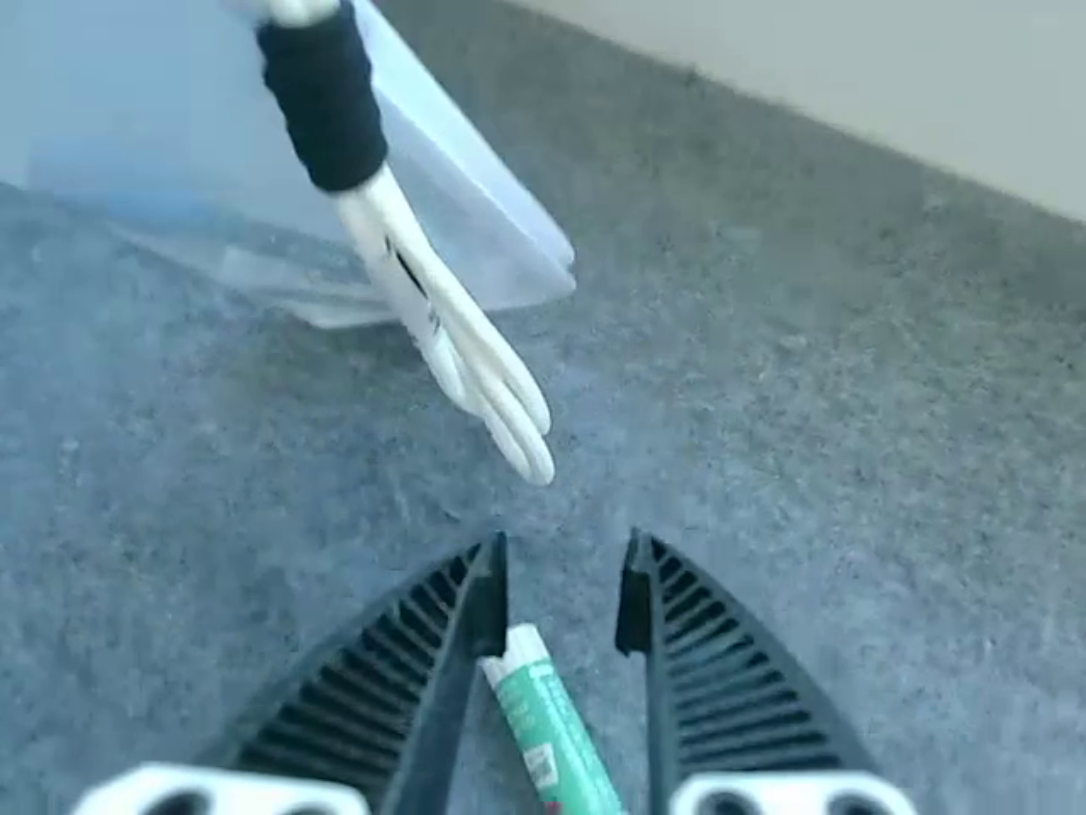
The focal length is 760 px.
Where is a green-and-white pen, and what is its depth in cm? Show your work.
Pixel: (552, 736)
Endpoints: (517, 745), (579, 715)
Apparent size = sqrt((579 - 517)^2 + (745 - 715)^2) = 69 px
Actual size ≈ 2.0 cm
Distance = focal length * actual size / apparent size = 760 * 2.0 / 69 = 22.0 cm
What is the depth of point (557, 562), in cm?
26.3
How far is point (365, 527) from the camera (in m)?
0.268
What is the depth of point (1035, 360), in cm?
33.0
